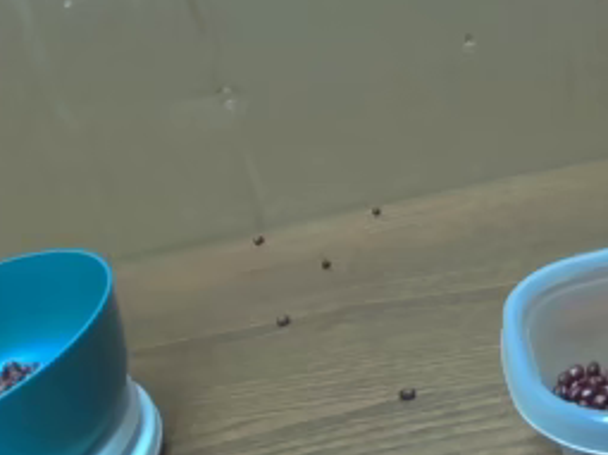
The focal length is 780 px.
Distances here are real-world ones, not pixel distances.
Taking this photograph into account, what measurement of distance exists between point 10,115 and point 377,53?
1.010ft

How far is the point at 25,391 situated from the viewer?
31.8 centimetres

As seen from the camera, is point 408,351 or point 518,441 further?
point 408,351

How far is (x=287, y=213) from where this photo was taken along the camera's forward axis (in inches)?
25.46

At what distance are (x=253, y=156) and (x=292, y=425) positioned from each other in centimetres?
27.6

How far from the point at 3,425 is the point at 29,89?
38.2 cm

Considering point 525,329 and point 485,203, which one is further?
point 485,203

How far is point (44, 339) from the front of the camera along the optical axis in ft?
1.49

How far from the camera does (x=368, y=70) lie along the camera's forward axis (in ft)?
1.93

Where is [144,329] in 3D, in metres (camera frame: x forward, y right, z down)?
(0.554, -0.114, 0.074)

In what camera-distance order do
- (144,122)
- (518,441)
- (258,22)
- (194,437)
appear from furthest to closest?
(144,122), (258,22), (194,437), (518,441)

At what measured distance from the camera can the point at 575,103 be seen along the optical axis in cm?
57.5

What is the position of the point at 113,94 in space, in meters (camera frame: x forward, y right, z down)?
(0.623, -0.153, -0.107)

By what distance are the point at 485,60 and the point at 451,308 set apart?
8.15 inches

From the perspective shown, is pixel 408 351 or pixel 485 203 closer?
pixel 408 351

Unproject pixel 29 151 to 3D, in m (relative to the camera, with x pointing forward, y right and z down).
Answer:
(0.655, -0.232, -0.065)

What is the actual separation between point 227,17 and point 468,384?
0.34m

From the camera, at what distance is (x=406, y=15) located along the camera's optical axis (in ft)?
1.86

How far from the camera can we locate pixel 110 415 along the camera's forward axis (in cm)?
37.6

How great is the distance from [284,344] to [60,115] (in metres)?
0.29

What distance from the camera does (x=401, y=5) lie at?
0.56 metres

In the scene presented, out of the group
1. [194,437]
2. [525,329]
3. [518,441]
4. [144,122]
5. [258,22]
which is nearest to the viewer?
[525,329]

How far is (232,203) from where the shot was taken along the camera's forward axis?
0.65 metres
